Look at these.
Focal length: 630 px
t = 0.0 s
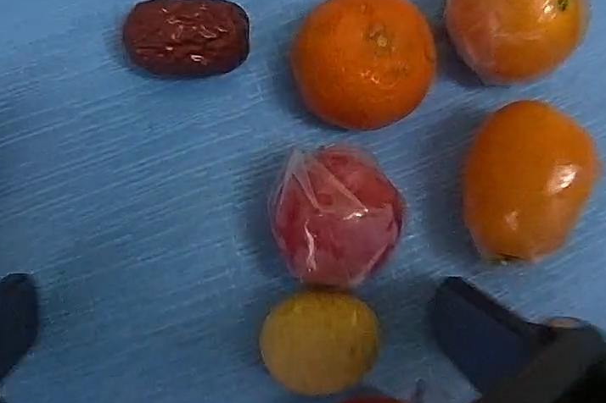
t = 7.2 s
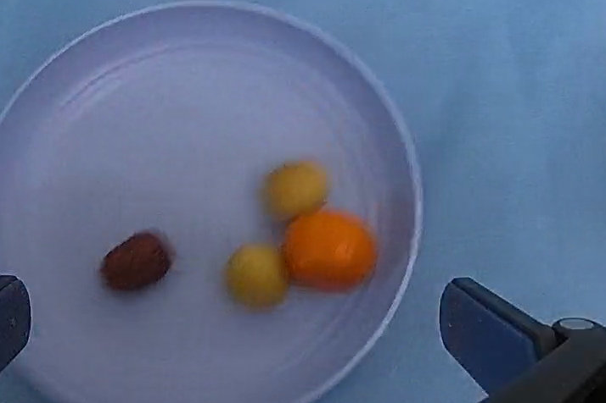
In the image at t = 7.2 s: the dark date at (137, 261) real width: 2.3 centimetres
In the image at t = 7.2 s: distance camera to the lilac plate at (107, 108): 30.5 centimetres
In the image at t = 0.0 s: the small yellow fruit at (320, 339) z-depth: 13.7 centimetres
